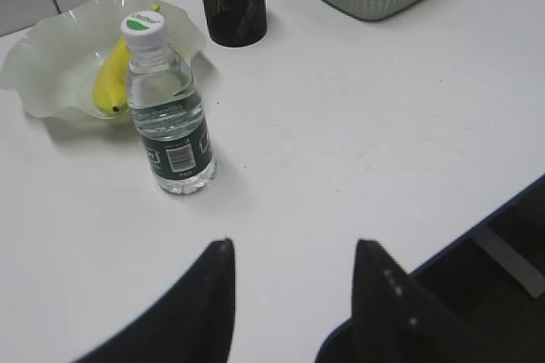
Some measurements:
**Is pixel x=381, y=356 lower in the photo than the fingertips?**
yes

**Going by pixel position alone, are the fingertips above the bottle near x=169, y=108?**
no

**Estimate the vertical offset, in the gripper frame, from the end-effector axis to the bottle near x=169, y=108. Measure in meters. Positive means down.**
0.028

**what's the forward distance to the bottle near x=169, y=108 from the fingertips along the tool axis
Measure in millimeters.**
242

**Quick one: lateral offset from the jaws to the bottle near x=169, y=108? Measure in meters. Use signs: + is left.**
0.090

